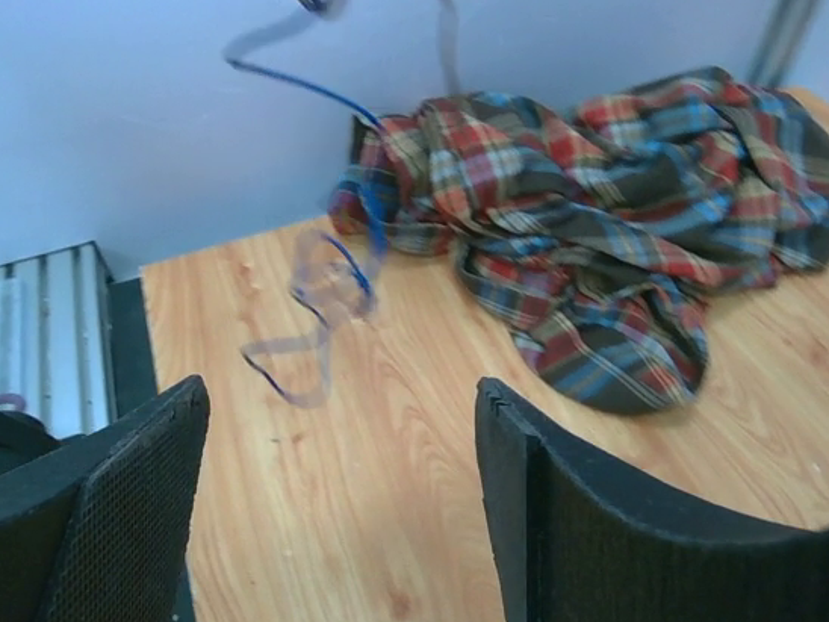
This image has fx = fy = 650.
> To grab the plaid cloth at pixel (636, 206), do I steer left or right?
Right.
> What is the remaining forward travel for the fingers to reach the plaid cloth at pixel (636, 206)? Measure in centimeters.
29.9 cm.
